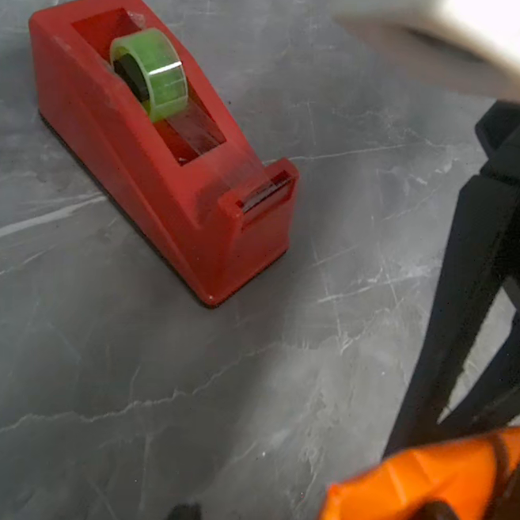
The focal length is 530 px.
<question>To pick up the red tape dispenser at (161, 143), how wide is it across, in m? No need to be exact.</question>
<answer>0.08 metres</answer>
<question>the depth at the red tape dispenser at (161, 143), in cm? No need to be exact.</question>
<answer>25 centimetres</answer>
